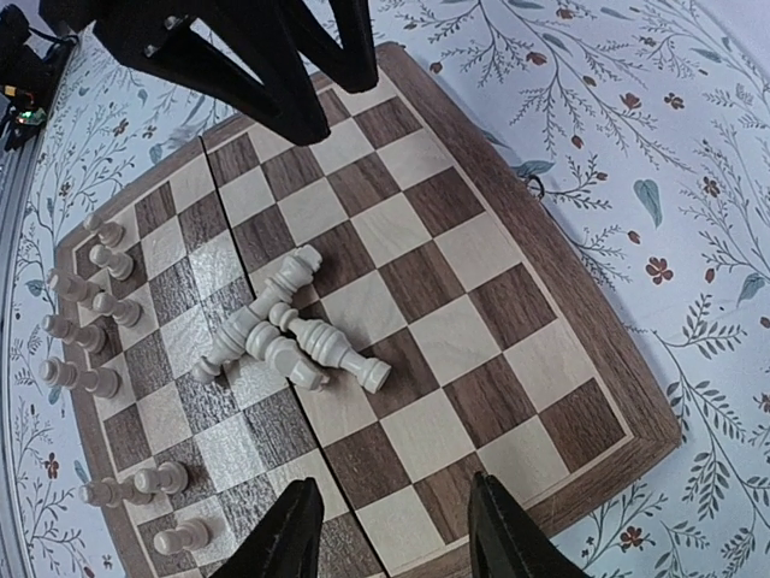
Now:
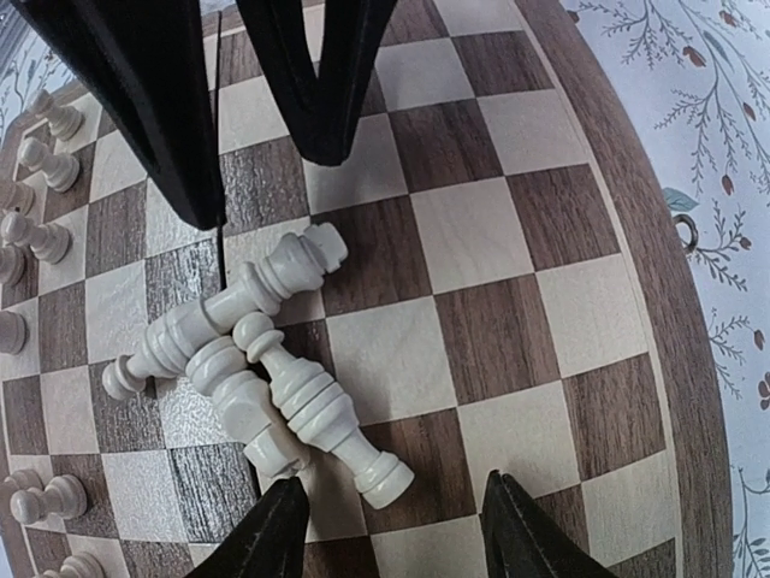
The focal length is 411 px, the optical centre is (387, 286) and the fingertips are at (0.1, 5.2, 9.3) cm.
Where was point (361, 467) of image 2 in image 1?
[357, 368]
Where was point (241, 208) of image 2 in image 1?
[254, 255]
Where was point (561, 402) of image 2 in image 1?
[470, 306]
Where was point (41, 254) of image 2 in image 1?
[122, 320]
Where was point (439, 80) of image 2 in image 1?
[351, 146]
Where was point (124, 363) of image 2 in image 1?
[204, 358]
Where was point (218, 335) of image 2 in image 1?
[260, 321]
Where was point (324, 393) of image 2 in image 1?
[326, 331]
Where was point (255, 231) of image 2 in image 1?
[267, 265]
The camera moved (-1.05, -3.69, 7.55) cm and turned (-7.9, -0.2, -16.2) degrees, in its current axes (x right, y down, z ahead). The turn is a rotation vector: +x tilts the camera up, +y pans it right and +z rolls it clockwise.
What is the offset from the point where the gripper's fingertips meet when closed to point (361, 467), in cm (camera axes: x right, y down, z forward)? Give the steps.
In image 1: (357, 368)
Lens distortion: small
With the camera's turn undone = (357, 368) rotated by (7.9, 0.2, 16.2) degrees = (345, 300)
Disparity in y = 300 - 467 = -167 px
Pixels from centre = 300 - 286 = 14 px
Depth = (focal length * move down - pixels from centre * move ahead) / disparity = (411 * (-3.69) - 14 * 7.55) / (-167) = (-1516.59 - 105.7) / (-167) = -1622.29 / (-167) = 9.7 cm
Right of the camera ~ -0.7 cm
Down from the camera ~ 4.6 cm
Offset = (right, down, depth) - fingertips = (-0.7, 4.6, 9.7) - (0.1, 5.2, 9.3) = (-0.8, -0.6, 0.4) cm
If I closed now, would that point be between the fingertips? maybe
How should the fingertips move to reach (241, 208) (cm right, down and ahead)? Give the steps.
In image 1: (254, 255)
Lens distortion: small
With the camera's turn undone = (254, 255) rotated by (7.9, 0.2, 16.2) degrees = (274, 161)
Disparity in y = 161 - 208 = -47 px
Pixels from centre = 161 - 286 = -125 px
Depth = (focal length * move down - pixels from centre * move ahead) / disparity = (411 * (-3.69) - (-125) * 7.55) / (-47) = (-1516.59 - (-943.75)) / (-47) = -572.84 / (-47) = 12.2 cm
Right of the camera ~ -4.6 cm
Down from the camera ~ -2.4 cm
Offset = (right, down, depth) - fingertips = (-4.6, -2.4, 12.2) - (0.1, 5.2, 9.3) = (-4.7, -7.6, 2.9) cm
If I closed now, would that point be between the fingertips? no
